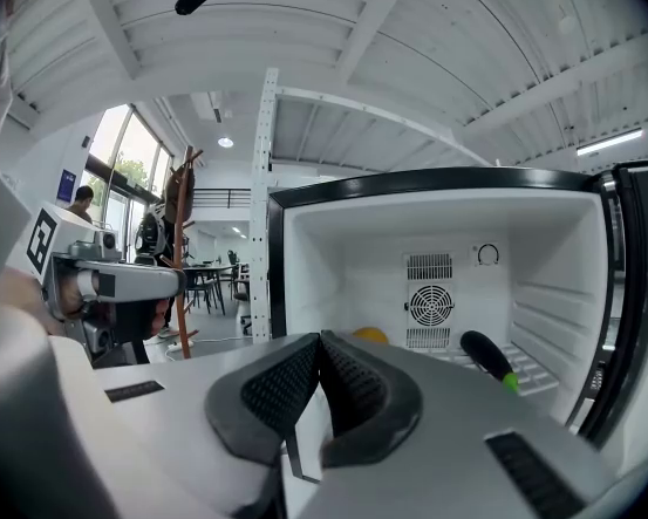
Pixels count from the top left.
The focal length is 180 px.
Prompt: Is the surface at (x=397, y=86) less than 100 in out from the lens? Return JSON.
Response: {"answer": true}

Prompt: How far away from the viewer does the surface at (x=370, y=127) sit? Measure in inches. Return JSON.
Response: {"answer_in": 30.5}

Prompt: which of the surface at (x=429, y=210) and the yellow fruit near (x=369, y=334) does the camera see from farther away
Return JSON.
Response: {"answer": "yellow fruit near (x=369, y=334)"}

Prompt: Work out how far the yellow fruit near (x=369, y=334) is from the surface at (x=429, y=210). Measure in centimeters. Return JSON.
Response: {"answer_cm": 26.7}

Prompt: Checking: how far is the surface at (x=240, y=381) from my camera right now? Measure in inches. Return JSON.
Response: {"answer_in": 2.3}

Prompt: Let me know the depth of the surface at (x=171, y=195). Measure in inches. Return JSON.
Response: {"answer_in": 23.9}

